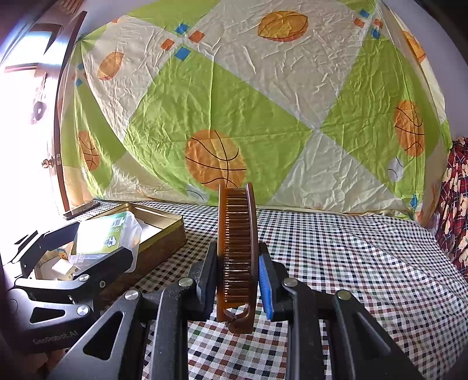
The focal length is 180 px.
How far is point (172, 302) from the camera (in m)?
0.063
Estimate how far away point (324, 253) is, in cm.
27.6
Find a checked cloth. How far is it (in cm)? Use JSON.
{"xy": [342, 259], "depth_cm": 25.3}
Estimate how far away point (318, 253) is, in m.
0.277
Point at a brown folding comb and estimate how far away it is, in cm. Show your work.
Location: (237, 240)
Opposite edges: (218, 257), (258, 258)
Apparent span = sqrt((258 - 218)^2 + (258 - 257)^2) = 40 px
Real span ≈ 2.4 cm
Depth = focal length * real span / apparent span = 180 * 2.4 / 40 = 10.8 cm
